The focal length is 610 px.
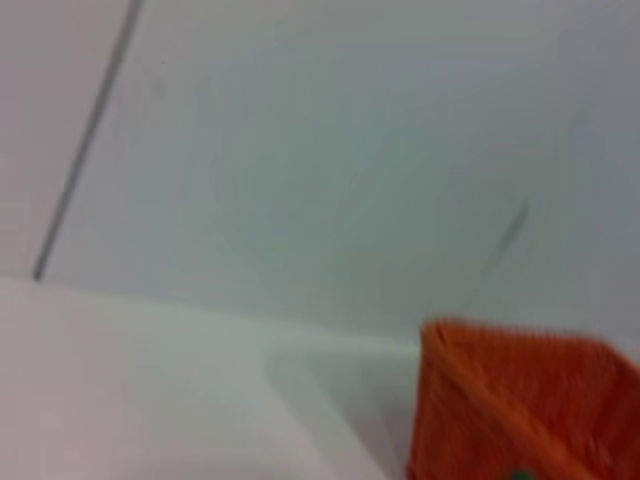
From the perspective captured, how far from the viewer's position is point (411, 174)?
0.50 metres

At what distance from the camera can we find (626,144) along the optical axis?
638 mm

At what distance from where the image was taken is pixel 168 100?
35.6cm

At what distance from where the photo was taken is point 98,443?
0.30 metres

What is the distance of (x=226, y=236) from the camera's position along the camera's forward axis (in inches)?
16.84

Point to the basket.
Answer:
[520,411]

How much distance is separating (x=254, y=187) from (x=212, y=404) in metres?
0.15

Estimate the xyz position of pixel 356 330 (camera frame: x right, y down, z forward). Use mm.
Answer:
(40, 82, 567)

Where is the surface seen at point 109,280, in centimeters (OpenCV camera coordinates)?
(-13.1, 2.4, 39.4)

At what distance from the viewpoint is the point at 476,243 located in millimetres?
599

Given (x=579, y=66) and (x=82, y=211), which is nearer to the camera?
(x=82, y=211)

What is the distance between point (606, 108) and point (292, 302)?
0.36m

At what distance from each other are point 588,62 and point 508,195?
0.14 m

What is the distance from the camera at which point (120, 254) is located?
0.39 m

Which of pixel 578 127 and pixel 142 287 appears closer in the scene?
pixel 142 287

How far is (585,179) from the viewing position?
633 millimetres

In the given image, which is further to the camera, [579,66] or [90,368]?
[579,66]

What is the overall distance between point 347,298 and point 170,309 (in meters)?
0.17
